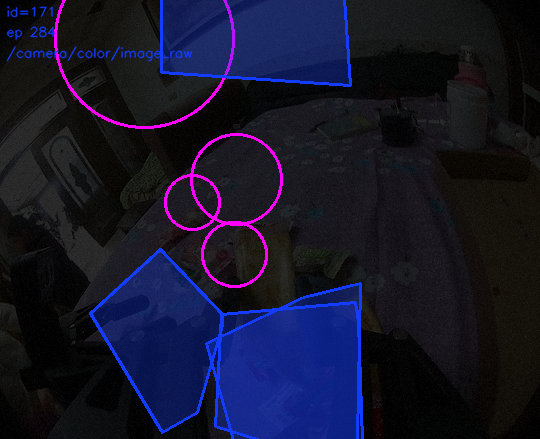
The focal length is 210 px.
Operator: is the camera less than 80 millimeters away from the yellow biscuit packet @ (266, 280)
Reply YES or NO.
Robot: NO
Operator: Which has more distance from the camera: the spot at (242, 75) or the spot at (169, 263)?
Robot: spot at (242, 75)
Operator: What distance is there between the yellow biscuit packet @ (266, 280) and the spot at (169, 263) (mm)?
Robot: 194
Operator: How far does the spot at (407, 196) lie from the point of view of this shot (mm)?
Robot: 194
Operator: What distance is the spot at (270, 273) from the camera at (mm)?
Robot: 121
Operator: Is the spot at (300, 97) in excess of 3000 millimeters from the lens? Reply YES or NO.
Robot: NO
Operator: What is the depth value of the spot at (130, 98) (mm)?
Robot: 2205
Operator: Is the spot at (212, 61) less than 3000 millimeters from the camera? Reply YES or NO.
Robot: YES
